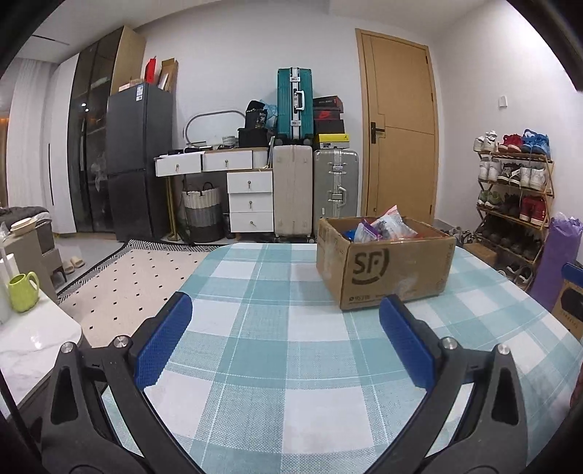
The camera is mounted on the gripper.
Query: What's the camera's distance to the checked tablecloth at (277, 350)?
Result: 238 millimeters
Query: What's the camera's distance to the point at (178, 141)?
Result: 2086 millimeters
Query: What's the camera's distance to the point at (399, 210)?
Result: 2325 millimeters
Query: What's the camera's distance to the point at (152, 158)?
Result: 1737 millimeters
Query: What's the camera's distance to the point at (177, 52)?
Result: 1789 millimeters
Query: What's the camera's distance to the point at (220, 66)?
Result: 1876 millimeters
